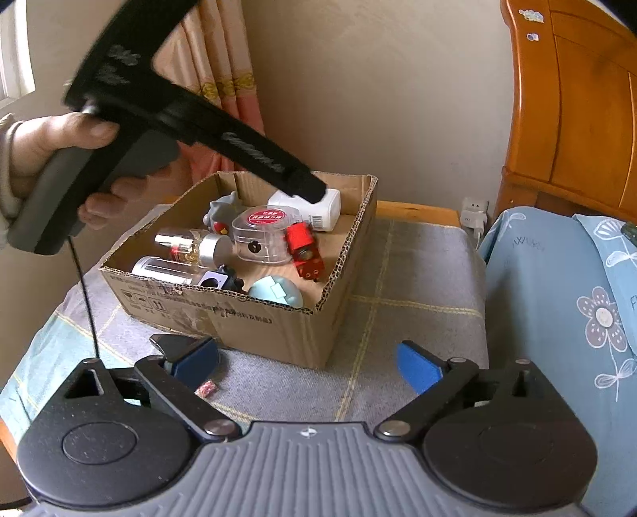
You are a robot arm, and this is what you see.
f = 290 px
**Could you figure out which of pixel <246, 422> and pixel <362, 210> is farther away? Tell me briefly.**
Between pixel <246, 422> and pixel <362, 210>, the more distant from the lens is pixel <362, 210>.

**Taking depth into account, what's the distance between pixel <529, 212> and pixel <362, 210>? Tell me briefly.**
Measured in 3D, the distance from pixel <529, 212> to pixel <362, 210> is 55.7 centimeters.

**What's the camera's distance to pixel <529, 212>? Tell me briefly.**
The range from the camera to pixel <529, 212> is 56.4 centimeters.

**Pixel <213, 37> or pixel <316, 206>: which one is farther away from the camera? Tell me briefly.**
From the camera's viewpoint, the farther of pixel <213, 37> and pixel <316, 206> is pixel <213, 37>.

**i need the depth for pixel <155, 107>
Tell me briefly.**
The range from the camera to pixel <155, 107> is 10.6 centimeters.

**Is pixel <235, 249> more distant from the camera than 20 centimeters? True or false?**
true

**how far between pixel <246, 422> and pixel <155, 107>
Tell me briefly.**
Measured in 3D, the distance from pixel <246, 422> to pixel <155, 107> is 22.7 centimeters.

